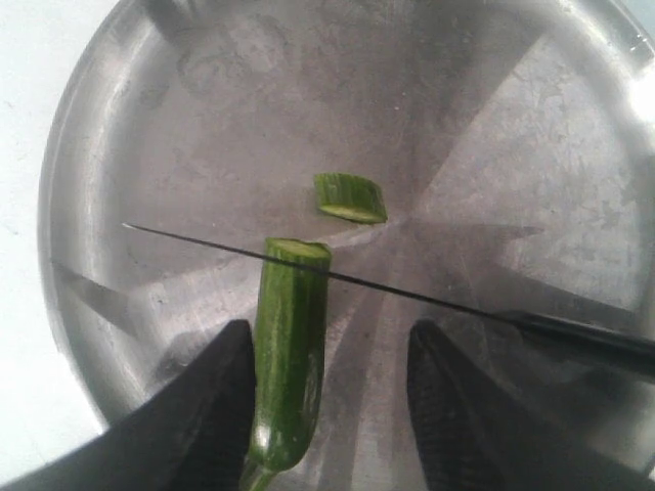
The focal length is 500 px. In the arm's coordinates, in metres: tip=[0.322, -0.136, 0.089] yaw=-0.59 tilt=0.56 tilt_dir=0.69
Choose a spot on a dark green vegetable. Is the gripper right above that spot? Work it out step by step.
Dark green vegetable: pixel (289, 358)
Going straight down, the gripper lands at: (302, 342)
Offset right in the picture ≈ -0.004 m
Offset up in the picture ≈ -0.004 m
Picture right, in the arm's axes = (cos(yaw), sin(yaw)) = (cos(-0.59), sin(-0.59)) = (0.831, -0.556)
Picture up, in the arm's axes = (-sin(yaw), cos(yaw)) = (0.556, 0.831)
Move = offset right · picture right + offset up · picture up = -0.004 · (0.831, -0.556) + (-0.004) · (0.556, 0.831) = (-0.006, -0.001) m
Target = tip + move = (0.322, -0.136) + (-0.006, -0.001) = (0.316, -0.137) m
Distance to move = √((-0.006)² + (-0.001)²) = 0.006 m
Lined up (within 0.02 m)? 0.006 < 0.02, so yes
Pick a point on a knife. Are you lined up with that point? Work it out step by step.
Knife: pixel (409, 295)
Going straight down, the gripper lands at: (302, 342)
Offset right in the picture ≈ 0.045 m
Offset up in the picture ≈ 0.018 m
Picture right, in the arm's axes = (cos(yaw), sin(yaw)) = (cos(-0.59), sin(-0.59)) = (0.831, -0.556)
Picture up, in the arm's axes = (-sin(yaw), cos(yaw)) = (0.556, 0.831)
Move = offset right · picture right + offset up · picture up = 0.045 · (0.831, -0.556) + 0.018 · (0.556, 0.831) = (0.047, -0.010) m
Target = tip + move = (0.322, -0.136) + (0.047, -0.010) = (0.369, -0.146) m
Distance to move = √(0.047² + (-0.010)²) = 0.048 m
Lined up (within 0.02 m)? 0.048 ≥ 0.02, so no
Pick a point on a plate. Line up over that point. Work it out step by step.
Plate: pixel (532, 153)
Going straight down, the gripper lands at: (302, 342)
Offset right in the picture ≈ 0.101 m
Offset up in the picture ≈ 0.077 m
Picture right, in the arm's axes = (cos(yaw), sin(yaw)) = (cos(-0.59), sin(-0.59)) = (0.831, -0.556)
Picture up, in the arm's axes = (-sin(yaw), cos(yaw)) = (0.556, 0.831)
Move = offset right · picture right + offset up · picture up = 0.101 · (0.831, -0.556) + 0.077 · (0.556, 0.831) = (0.127, 0.008) m
Target = tip + move = (0.322, -0.136) + (0.127, 0.008) = (0.449, -0.128) m
Distance to move = √(0.127² + 0.008²) = 0.127 m
Already lined up (within 0.02 m)? 0.127 ≥ 0.02, so no
